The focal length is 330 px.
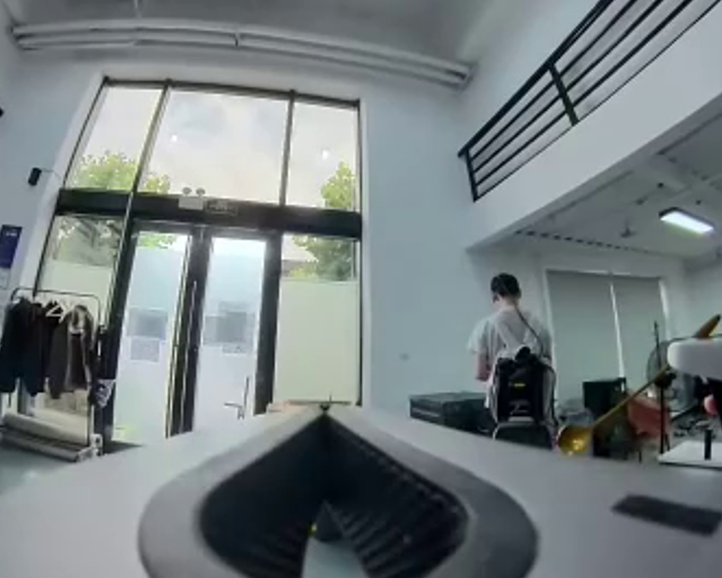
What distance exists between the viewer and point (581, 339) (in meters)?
4.136

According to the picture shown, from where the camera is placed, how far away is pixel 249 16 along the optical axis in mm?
3338

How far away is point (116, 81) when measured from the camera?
3158 millimetres

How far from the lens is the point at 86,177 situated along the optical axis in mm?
2899

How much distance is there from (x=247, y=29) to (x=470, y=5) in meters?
2.882

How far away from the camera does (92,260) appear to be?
2.839 m

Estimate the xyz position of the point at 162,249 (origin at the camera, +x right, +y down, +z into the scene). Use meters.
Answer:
(-2.087, -0.376, 3.070)

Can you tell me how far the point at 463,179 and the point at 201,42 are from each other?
12.234ft

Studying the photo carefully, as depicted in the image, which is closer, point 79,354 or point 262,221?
point 79,354

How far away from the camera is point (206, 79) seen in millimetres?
3469

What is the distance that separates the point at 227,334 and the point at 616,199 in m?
4.256

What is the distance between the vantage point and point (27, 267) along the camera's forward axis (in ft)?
7.761

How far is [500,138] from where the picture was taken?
134.86 inches

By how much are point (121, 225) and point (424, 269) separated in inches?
132.94

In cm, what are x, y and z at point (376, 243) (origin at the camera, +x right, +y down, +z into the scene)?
(16.8, -48.7, 349.6)

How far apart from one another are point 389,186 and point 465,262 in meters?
1.244

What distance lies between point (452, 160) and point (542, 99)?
4.526 feet

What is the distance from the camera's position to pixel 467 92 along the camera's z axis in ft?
12.915

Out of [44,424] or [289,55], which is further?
[289,55]

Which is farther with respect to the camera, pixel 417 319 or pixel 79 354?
pixel 417 319

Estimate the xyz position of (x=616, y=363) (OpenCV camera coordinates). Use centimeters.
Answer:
(372.7, 116.5, 429.8)
